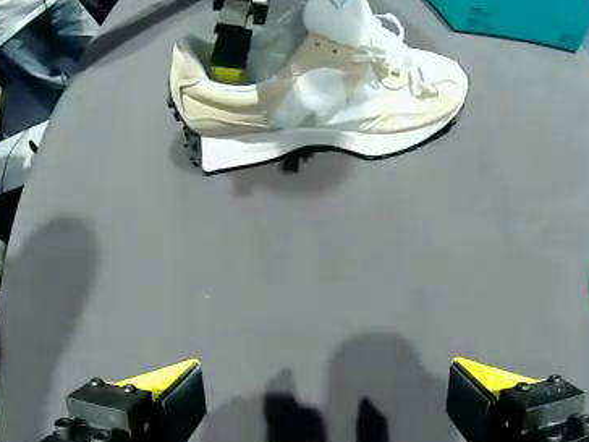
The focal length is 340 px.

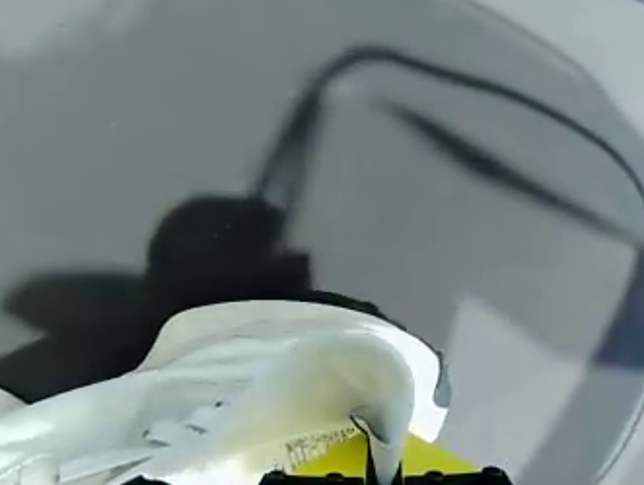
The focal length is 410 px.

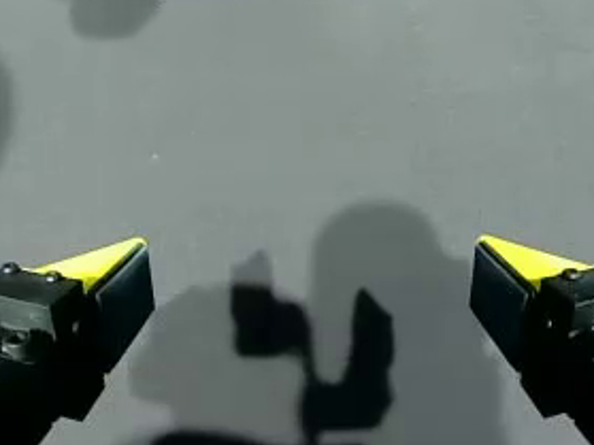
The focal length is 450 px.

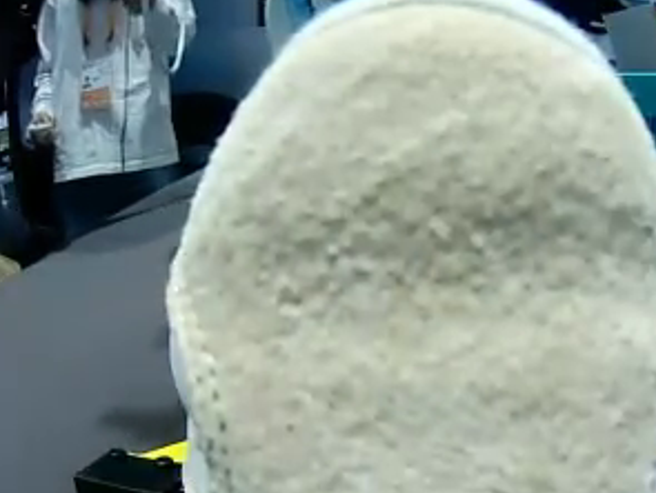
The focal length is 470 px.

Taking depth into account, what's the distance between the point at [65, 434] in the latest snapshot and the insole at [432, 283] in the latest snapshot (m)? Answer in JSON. {"estimate_m": 0.19}
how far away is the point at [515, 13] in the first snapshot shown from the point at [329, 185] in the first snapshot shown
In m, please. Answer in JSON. {"estimate_m": 0.45}
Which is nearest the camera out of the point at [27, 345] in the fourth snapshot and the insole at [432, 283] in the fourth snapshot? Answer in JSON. {"estimate": "insole at [432, 283] in the fourth snapshot"}
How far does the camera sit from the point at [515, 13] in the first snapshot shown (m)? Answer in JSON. {"estimate_m": 0.39}
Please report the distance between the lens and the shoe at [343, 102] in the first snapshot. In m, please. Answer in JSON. {"estimate_m": 0.27}
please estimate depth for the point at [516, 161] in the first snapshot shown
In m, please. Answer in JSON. {"estimate_m": 0.31}
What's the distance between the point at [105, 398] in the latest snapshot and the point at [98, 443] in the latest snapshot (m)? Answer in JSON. {"estimate_m": 0.03}
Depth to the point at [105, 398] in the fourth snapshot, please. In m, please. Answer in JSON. {"estimate_m": 0.19}
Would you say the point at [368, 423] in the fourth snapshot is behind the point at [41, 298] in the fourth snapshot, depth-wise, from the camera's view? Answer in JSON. {"estimate": false}
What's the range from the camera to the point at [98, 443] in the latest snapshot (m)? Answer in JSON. {"estimate_m": 0.16}
